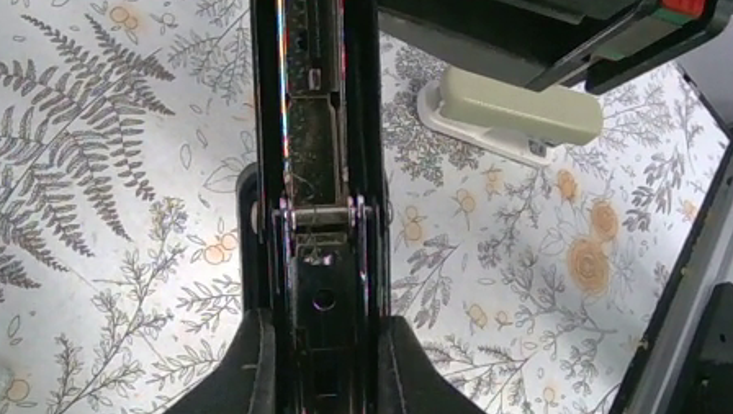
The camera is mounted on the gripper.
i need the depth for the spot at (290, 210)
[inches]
About 5.0 inches
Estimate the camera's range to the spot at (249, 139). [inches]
About 14.1 inches
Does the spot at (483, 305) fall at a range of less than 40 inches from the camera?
Yes
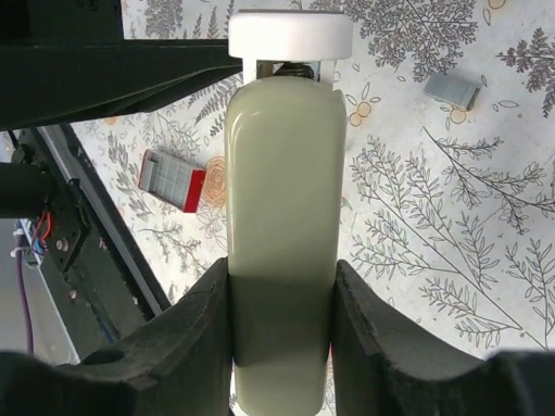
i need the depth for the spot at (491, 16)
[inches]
About 9.4 inches
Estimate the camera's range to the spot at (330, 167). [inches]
About 4.2 inches
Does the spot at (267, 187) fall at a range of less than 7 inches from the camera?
Yes
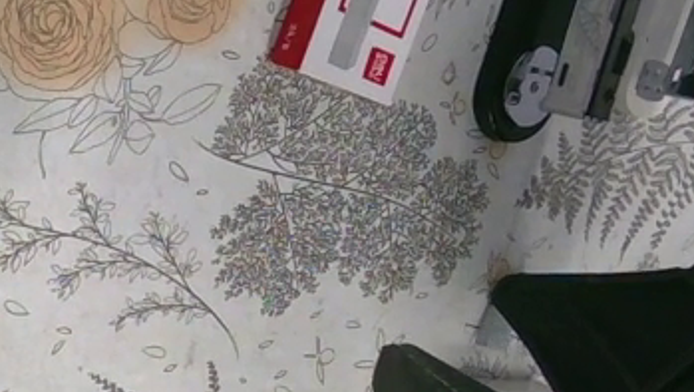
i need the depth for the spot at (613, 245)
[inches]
About 16.0 inches
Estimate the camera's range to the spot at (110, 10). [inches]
About 8.8 inches
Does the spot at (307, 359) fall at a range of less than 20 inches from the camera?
Yes
